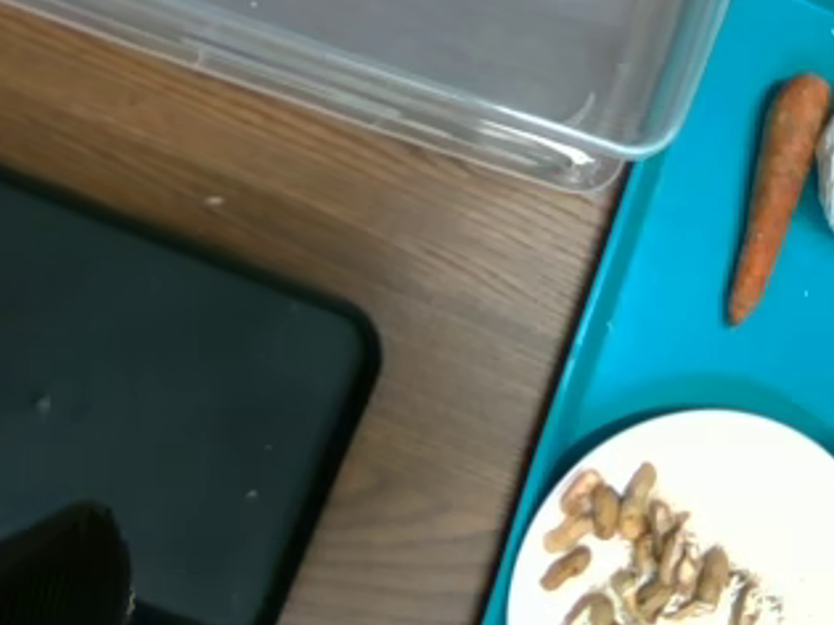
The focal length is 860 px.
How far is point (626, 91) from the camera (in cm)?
41.9
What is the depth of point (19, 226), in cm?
37.9
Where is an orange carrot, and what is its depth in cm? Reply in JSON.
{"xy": [806, 96], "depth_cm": 41.0}
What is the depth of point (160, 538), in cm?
38.2
